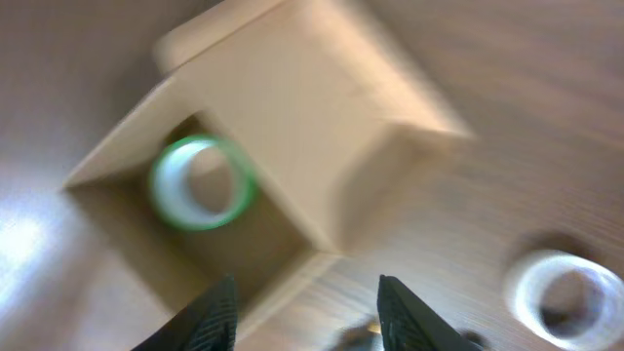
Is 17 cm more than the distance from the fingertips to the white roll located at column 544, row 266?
No.
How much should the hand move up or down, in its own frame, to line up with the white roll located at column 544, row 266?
Down 14.1 cm.
